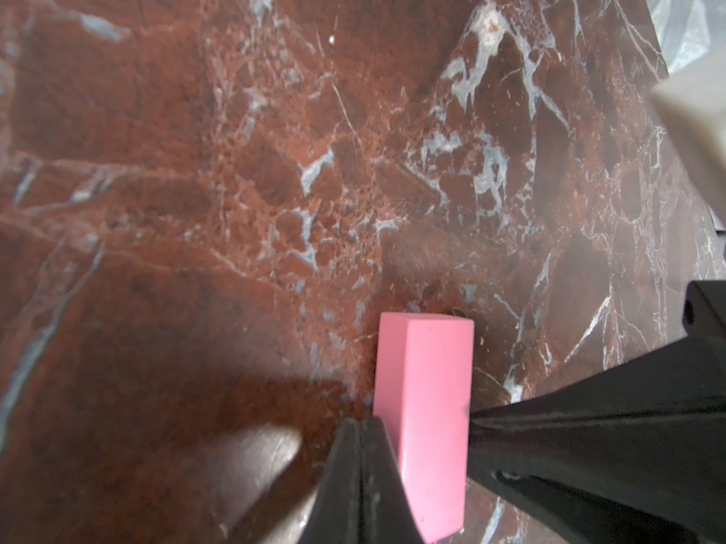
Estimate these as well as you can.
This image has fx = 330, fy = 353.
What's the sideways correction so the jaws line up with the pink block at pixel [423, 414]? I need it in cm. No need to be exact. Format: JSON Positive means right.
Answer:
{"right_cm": 2}
